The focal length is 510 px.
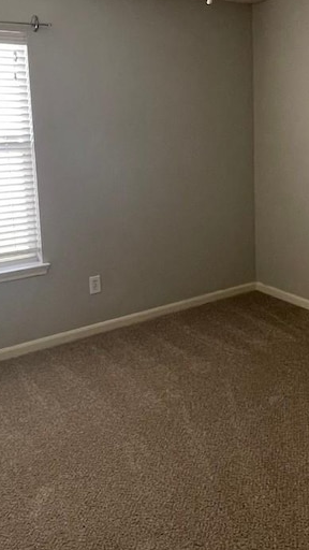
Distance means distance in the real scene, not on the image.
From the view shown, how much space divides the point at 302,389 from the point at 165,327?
4.06 feet

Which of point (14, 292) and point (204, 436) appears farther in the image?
point (14, 292)

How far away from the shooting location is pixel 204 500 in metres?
2.17

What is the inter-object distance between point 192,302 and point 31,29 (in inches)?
92.8

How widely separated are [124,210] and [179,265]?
0.68 meters

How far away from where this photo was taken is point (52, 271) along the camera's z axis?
356 cm

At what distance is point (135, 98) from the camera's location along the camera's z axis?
3547 millimetres

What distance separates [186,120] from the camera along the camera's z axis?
3793mm

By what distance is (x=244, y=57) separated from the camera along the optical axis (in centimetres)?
393

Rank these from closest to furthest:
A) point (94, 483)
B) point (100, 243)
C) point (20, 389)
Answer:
point (94, 483) < point (20, 389) < point (100, 243)

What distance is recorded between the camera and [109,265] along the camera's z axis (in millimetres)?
3774

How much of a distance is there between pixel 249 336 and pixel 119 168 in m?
1.50

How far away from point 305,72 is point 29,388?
2.86 meters

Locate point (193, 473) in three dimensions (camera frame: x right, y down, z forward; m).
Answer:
(0.18, 0.82, 2.33)

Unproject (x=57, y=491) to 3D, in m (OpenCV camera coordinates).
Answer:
(-0.39, 0.86, 2.31)

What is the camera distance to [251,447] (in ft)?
8.08

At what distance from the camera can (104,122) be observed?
11.4 ft

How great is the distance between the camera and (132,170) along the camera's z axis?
145 inches

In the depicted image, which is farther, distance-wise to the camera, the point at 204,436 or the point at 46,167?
the point at 46,167

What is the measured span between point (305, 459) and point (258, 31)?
3.18 meters

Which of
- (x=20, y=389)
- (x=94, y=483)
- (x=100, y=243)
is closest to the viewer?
(x=94, y=483)

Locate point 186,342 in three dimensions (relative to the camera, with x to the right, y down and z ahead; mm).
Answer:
(228, 432, 3603)
